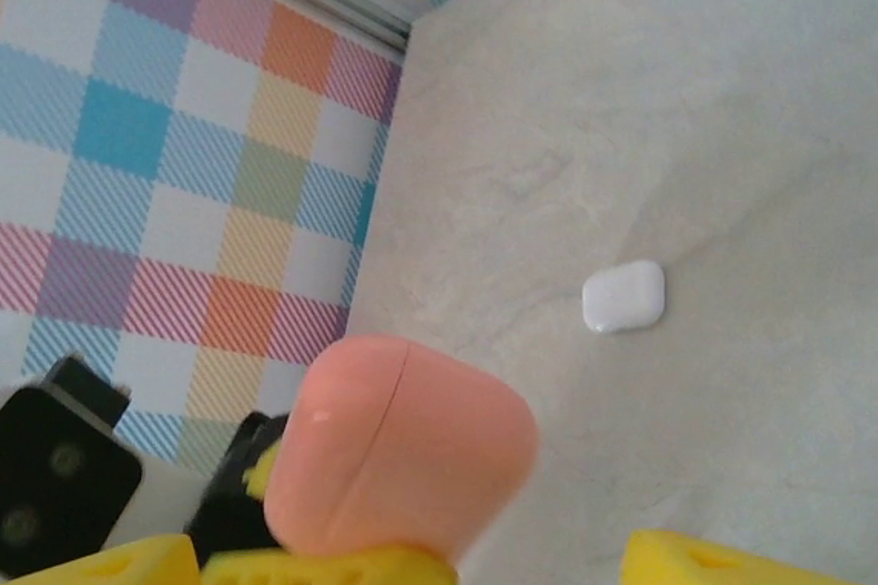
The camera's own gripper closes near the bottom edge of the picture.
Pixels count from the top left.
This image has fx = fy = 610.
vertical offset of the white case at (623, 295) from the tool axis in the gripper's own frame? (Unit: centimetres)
down: 8.1
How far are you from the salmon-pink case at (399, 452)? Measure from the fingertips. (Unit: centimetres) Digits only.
1.8
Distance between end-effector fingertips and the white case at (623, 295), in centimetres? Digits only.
35.0
